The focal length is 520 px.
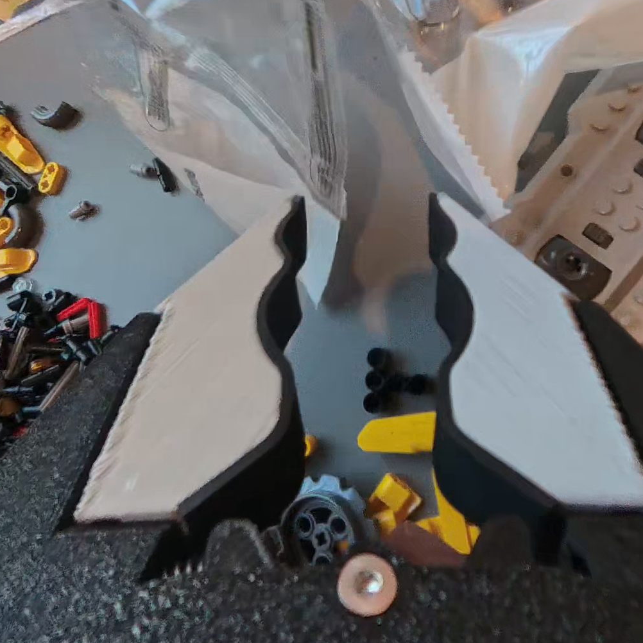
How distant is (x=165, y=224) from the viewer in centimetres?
23.5

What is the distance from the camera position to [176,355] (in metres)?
0.088

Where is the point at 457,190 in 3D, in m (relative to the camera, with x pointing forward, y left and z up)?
(0.193, -0.053, 0.052)

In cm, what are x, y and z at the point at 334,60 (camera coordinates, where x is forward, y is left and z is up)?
(21.3, -0.6, 11.6)

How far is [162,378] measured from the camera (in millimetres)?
84

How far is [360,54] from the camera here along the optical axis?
0.685 ft

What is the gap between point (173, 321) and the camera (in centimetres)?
9.5

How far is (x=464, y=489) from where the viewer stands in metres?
0.075

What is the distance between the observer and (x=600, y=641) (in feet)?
0.163

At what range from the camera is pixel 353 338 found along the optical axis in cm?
20.4

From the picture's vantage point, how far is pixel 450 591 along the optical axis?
0.054 metres
